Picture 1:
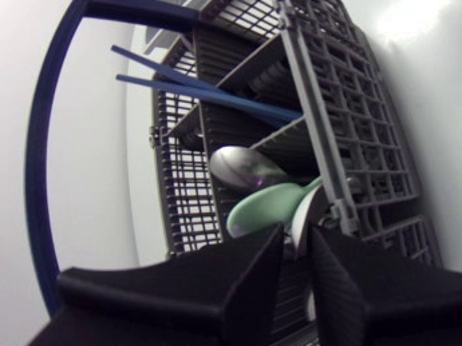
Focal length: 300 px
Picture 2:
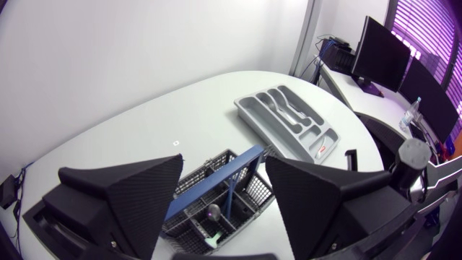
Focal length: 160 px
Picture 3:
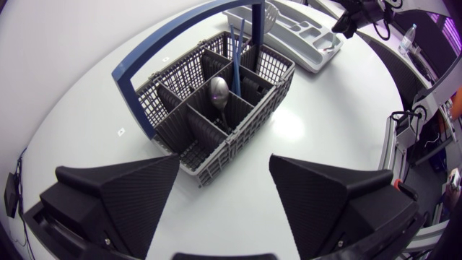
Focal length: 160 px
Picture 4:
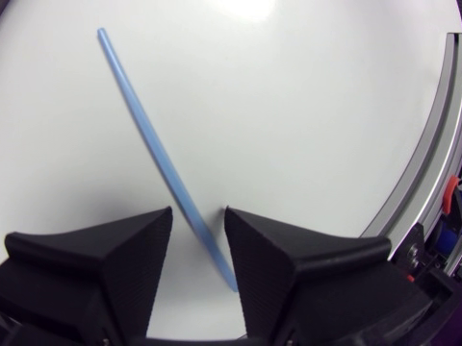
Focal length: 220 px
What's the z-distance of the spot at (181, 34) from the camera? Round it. 8 cm
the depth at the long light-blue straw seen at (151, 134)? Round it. 10 cm
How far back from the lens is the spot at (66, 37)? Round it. 7 cm
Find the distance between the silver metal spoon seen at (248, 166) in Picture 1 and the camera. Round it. 16 cm
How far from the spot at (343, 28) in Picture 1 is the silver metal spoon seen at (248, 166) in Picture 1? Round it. 11 cm
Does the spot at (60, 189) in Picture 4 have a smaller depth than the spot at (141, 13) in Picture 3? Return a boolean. true
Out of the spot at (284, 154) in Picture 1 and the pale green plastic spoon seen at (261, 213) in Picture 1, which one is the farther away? the spot at (284, 154) in Picture 1
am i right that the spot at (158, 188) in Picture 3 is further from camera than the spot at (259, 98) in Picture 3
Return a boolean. false
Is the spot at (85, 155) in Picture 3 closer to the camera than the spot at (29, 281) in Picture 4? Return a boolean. false
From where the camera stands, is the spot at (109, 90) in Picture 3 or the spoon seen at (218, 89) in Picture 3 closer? the spoon seen at (218, 89) in Picture 3
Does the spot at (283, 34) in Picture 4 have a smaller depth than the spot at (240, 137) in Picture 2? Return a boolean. true
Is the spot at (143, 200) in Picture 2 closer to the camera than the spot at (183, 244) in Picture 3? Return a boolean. true
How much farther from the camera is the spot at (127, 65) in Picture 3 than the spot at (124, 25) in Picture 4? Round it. 3 cm
